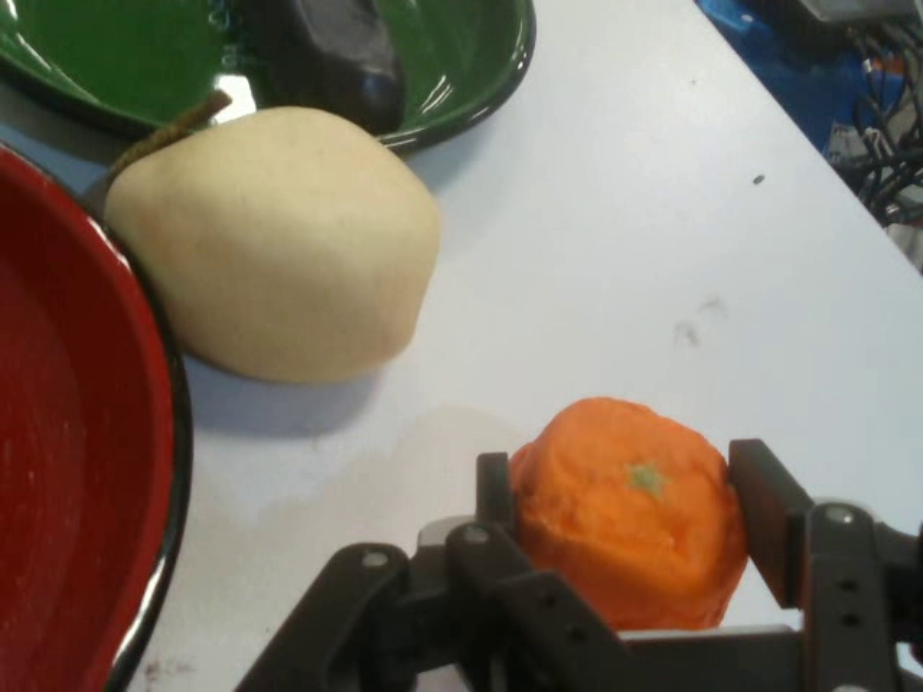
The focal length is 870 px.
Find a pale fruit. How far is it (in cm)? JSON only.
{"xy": [276, 245], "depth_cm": 21.3}
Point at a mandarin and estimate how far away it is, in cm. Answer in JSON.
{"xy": [630, 511], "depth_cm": 16.3}
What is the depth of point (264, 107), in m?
0.327
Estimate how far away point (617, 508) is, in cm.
16.3
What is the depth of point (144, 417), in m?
0.203
